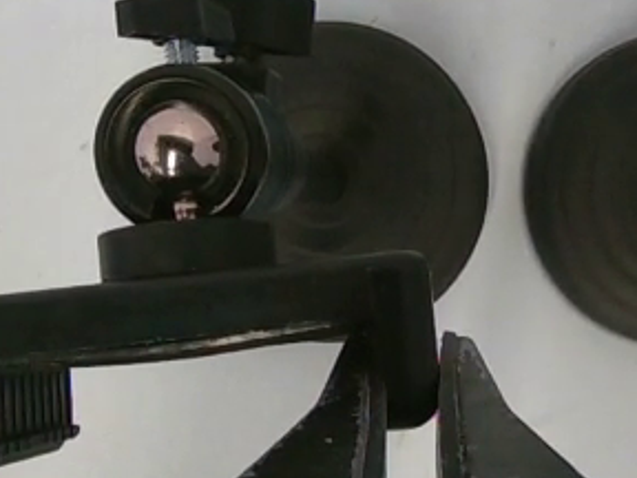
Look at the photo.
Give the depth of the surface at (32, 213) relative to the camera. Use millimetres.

330

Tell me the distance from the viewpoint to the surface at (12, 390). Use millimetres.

136

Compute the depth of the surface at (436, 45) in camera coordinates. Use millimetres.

313

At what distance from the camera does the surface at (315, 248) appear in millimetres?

306

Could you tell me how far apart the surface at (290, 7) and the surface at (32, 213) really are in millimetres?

195

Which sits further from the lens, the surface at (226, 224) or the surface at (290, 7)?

surface at (290, 7)

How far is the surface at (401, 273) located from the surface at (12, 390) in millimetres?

62

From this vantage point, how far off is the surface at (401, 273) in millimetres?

123

